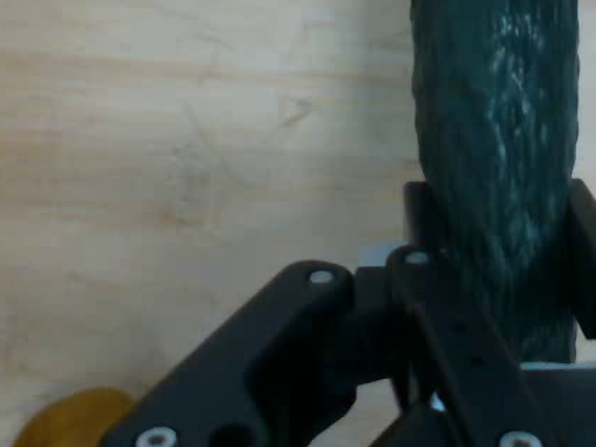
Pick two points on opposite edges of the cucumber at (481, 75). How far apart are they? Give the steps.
Physical span ≈ 3.3 cm
Edges: (413, 74), (578, 77)
Apparent span = √((578 - 413)² + (77 - 74)²) = 165 px
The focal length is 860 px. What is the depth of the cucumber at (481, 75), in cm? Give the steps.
Depth = focal length × physical span / apparent span = 860 × 3.3 / 165 = 17.2 cm
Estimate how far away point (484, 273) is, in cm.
16.8
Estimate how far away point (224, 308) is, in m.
0.230
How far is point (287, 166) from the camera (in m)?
0.233
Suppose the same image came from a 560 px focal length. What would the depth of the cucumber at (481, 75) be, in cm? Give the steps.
Depth = focal length × physical span / apparent span = 560 × 3.3 / 165 = 11.2 cm
